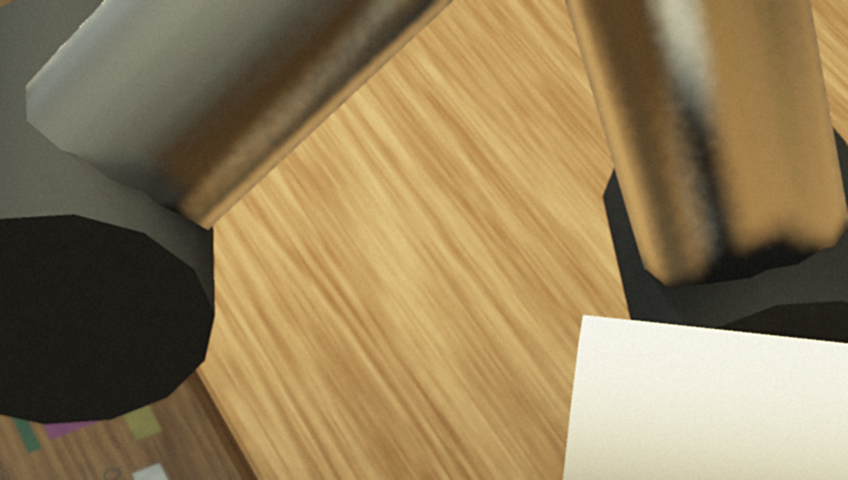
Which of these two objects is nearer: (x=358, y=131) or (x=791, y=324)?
(x=791, y=324)

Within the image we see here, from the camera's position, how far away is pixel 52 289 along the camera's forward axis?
0.578 meters

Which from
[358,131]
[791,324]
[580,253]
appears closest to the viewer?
[791,324]

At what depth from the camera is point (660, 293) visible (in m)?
0.662

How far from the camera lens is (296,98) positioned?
55.9 centimetres

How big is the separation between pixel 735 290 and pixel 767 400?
11.92 inches

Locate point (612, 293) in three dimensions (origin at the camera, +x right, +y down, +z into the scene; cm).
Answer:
(8.8, 2.5, 86.6)

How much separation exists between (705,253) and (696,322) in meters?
0.025

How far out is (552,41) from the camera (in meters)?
0.996

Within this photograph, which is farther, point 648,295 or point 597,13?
point 648,295

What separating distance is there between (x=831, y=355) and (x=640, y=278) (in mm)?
330

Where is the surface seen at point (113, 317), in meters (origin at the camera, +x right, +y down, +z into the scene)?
(-0.098, 0.025, 0.589)

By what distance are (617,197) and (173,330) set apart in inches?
7.84

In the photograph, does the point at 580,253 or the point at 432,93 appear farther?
the point at 432,93

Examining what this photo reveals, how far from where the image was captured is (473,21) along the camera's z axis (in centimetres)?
100.9

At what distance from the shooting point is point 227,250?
0.887 meters

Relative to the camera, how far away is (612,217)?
71.7cm

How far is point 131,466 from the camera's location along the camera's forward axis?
179.2cm

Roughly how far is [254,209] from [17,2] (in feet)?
0.954

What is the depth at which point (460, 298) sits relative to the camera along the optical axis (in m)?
0.864

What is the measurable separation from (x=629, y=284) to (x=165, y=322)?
18.6 cm

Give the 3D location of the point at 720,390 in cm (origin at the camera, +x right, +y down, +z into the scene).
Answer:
(5.4, 2.7, 34.0)

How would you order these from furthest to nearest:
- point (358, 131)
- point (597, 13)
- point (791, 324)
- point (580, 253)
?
point (358, 131), point (580, 253), point (791, 324), point (597, 13)
